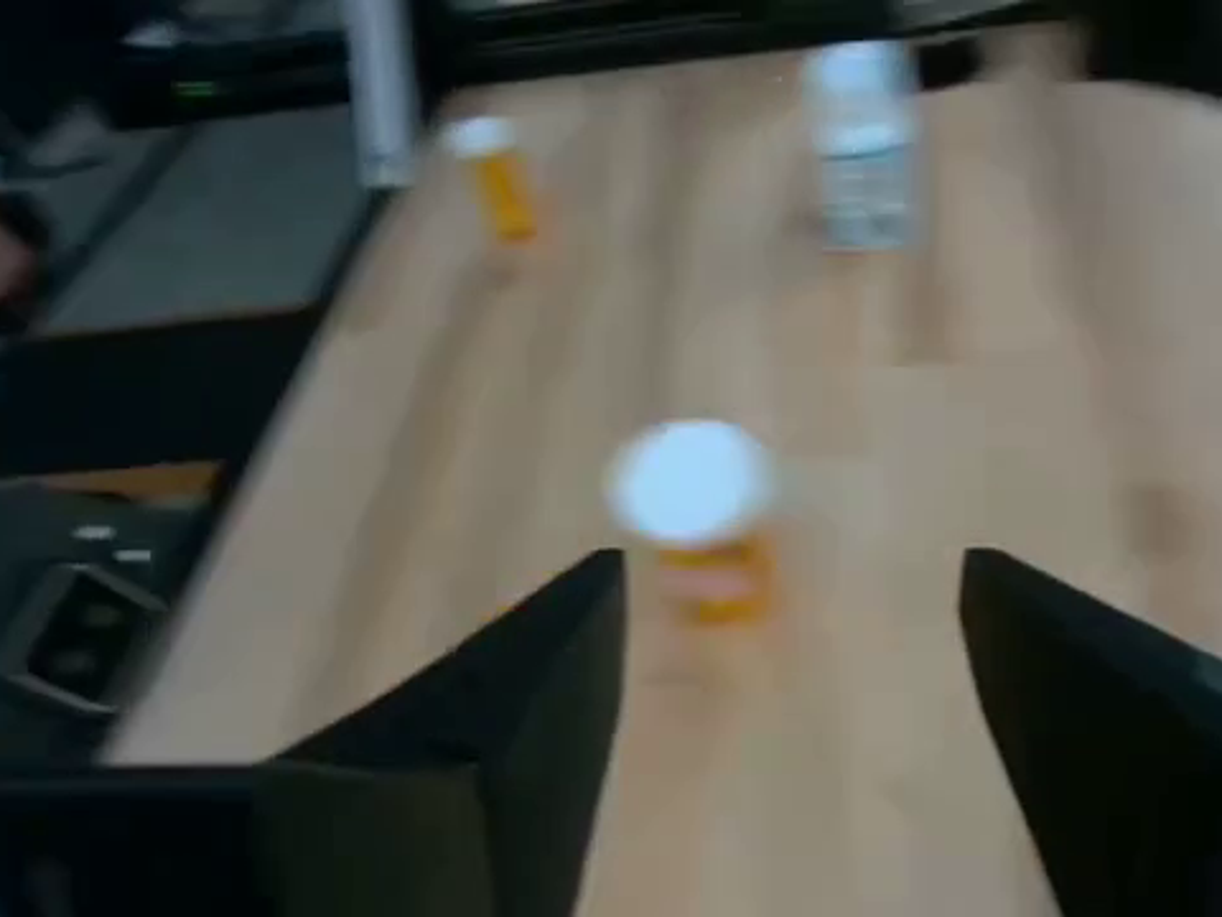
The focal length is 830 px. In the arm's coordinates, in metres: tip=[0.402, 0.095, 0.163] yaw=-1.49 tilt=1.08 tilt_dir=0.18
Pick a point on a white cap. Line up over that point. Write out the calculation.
White cap: at (693, 480)
Going straight down, the gripper lands at: (878, 902)
Gap right in the image ≈ -0.042 m
Gap up in the image ≈ 0.103 m
Image right, in the arm's axes = (cos(yaw), sin(yaw)) = (cos(-1.49), sin(-1.49)) = (0.081, -0.997)
Image up, in the arm's axes = (-sin(yaw), cos(yaw)) = (0.997, 0.081)
Move = gap right · image right + gap up · image up = -0.042 · (0.081, -0.997) + 0.103 · (0.997, 0.081) = (0.099, 0.050) m
Target = tip + move = (0.402, 0.095) + (0.099, 0.050) = (0.501, 0.145) m
Distance to move = √(0.099² + 0.050²) = 0.111 m
Lined up already (within 0.02 m)? 0.111 ≥ 0.02, so no
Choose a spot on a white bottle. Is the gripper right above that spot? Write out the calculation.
White bottle: at (861, 85)
Going straight down, the gripper lands at: (878, 902)
Gap right in the image ≈ 0.029 m, after correcting for the viewing angle (in raw pixels, the point is left of the landing spot)
Gap up in the image ≈ 0.288 m
Image right, in the arm's axes = (cos(yaw), sin(yaw)) = (cos(-1.49), sin(-1.49)) = (0.081, -0.997)
Image up, in the arm's axes = (-sin(yaw), cos(yaw)) = (0.997, 0.081)
Move = gap right · image right + gap up · image up = 0.029 · (0.081, -0.997) + 0.288 · (0.997, 0.081) = (0.289, -0.006) m
Target = tip + move = (0.402, 0.095) + (0.289, -0.006) = (0.691, 0.089) m
Distance to move = √(0.289² + (-0.006)²) = 0.289 m
Lined up (within 0.02 m)? 0.289 ≥ 0.02, so no
